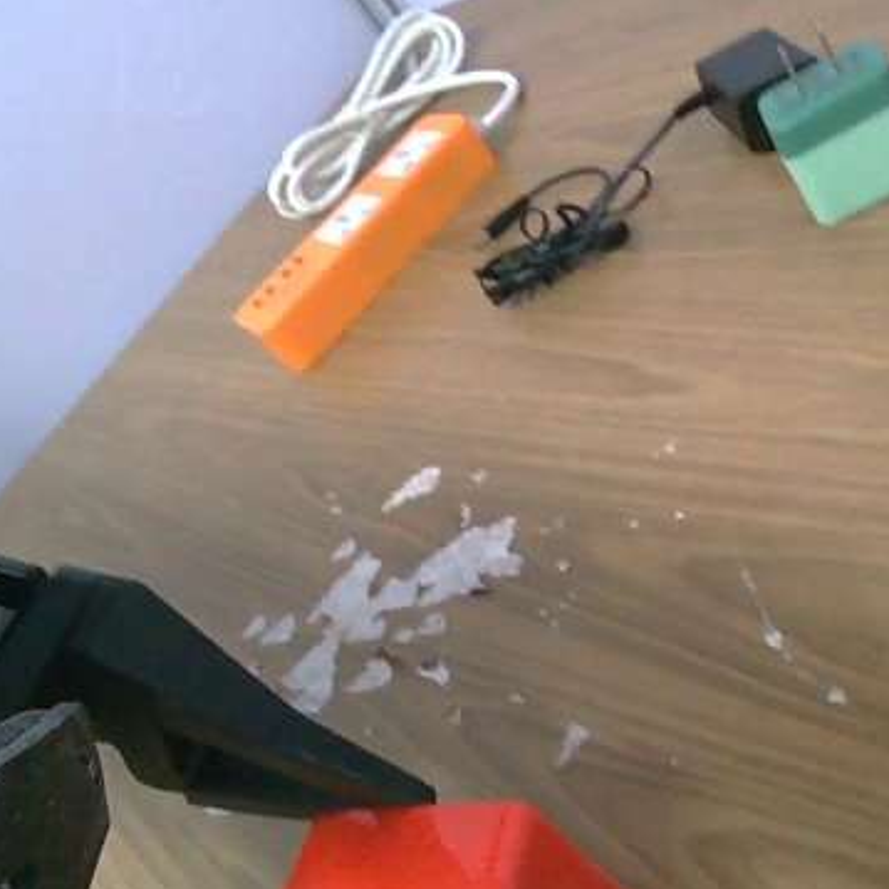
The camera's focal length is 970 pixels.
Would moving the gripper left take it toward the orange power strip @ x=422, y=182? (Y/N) Y.
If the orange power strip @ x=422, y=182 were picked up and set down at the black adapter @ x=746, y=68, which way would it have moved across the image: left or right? Right.
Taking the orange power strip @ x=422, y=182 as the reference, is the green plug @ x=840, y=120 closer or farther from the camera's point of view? Closer.
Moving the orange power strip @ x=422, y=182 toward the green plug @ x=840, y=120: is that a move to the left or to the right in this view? Right.
